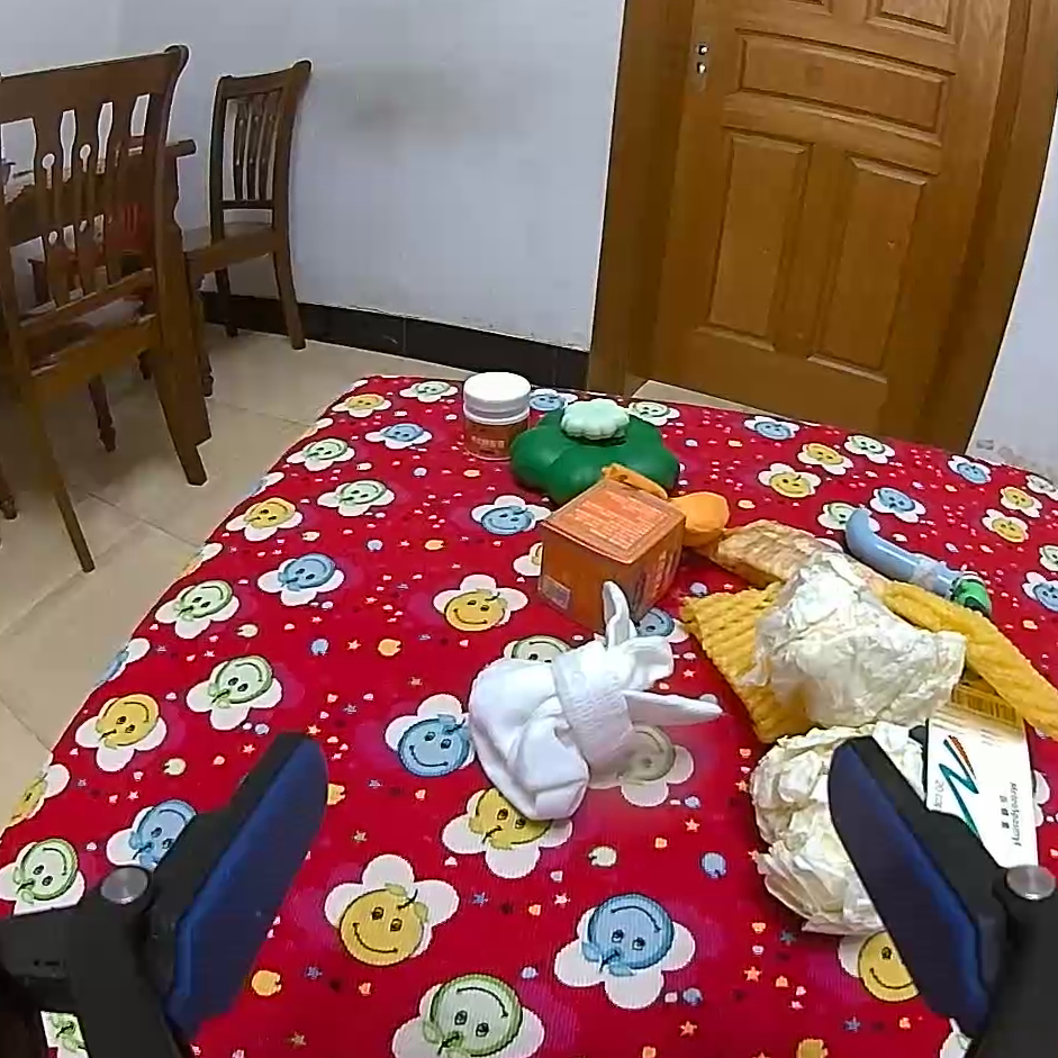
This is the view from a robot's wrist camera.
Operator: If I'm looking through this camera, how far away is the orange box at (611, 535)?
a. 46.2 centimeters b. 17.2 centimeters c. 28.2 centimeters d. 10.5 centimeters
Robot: c. 28.2 centimeters
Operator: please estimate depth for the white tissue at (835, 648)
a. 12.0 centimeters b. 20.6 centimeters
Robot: b. 20.6 centimeters
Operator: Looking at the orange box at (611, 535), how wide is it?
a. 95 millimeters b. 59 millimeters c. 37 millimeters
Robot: b. 59 millimeters
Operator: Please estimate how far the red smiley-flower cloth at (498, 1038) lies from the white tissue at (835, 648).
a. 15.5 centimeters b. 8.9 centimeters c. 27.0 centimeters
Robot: a. 15.5 centimeters
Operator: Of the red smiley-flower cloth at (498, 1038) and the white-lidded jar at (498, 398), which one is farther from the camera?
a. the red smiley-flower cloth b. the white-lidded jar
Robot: b. the white-lidded jar
